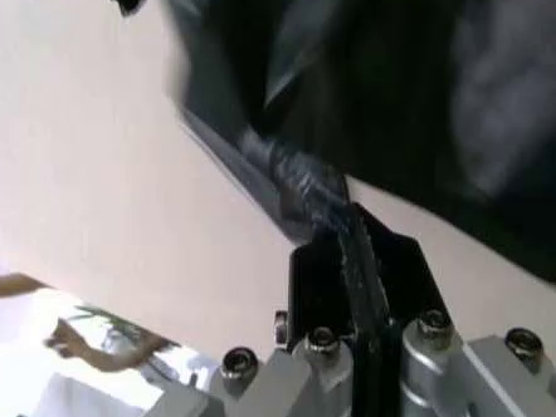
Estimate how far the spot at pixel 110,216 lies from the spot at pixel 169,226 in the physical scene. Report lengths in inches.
3.1 in
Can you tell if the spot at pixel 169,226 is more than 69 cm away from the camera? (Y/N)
N
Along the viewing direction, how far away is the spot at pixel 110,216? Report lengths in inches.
20.7 in
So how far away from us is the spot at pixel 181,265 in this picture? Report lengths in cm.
54.7 cm
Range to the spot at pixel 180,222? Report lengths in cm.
50.5 cm
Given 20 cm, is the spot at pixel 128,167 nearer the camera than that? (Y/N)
N
